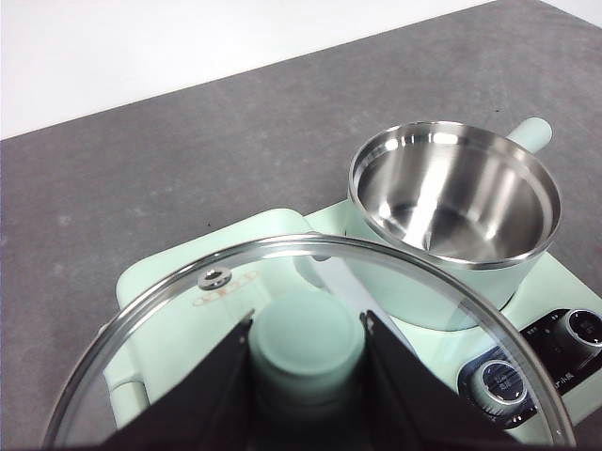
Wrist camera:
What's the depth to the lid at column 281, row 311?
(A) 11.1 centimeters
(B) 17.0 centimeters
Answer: (A)
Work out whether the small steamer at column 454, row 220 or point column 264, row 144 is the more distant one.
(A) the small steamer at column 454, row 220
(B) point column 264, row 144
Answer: (B)
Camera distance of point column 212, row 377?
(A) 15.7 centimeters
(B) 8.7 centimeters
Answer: (B)
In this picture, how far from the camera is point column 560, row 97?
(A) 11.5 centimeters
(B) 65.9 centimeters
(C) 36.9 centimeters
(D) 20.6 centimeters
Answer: (B)
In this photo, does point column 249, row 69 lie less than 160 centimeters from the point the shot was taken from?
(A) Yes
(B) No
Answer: (A)
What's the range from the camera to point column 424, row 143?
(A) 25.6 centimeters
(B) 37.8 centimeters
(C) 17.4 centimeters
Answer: (B)
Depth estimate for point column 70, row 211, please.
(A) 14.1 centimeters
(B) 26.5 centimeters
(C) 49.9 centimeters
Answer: (C)
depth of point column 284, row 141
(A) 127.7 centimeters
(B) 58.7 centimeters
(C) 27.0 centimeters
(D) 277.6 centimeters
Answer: (B)
